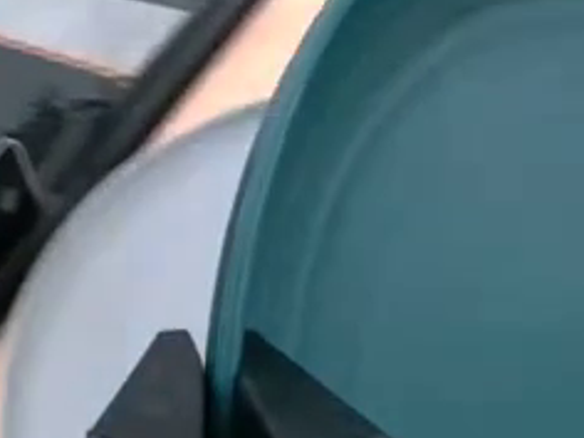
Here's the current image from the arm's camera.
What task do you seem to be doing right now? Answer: I seem to be handling a teal plate by its rim, over or near a white one.
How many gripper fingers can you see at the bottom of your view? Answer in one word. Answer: Two
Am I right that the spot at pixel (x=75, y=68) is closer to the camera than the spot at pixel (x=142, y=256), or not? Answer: No.
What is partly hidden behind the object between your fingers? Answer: A white plate
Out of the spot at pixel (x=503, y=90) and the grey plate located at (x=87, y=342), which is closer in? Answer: The spot at pixel (x=503, y=90).
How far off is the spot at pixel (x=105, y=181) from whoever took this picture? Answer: 31.7 cm.
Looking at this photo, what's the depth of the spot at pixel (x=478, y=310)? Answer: 14.3 cm.
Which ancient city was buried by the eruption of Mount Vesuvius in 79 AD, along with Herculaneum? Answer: Pompeii
